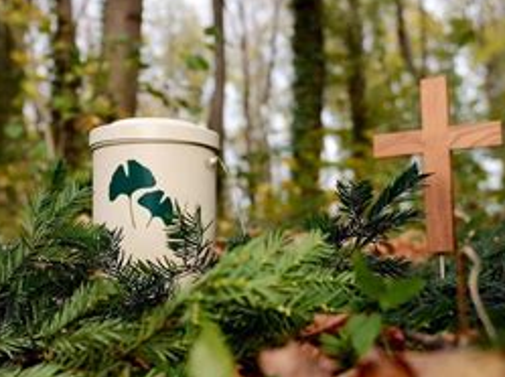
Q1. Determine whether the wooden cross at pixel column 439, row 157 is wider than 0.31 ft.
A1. yes

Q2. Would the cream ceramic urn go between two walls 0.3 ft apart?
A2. no

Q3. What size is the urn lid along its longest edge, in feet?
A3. 0.6 ft

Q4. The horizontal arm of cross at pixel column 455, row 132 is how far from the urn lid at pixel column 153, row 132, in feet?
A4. 1.5 ft

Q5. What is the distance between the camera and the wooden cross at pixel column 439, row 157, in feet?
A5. 4.5 ft

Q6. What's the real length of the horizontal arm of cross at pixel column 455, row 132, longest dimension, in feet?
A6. 0.6 ft

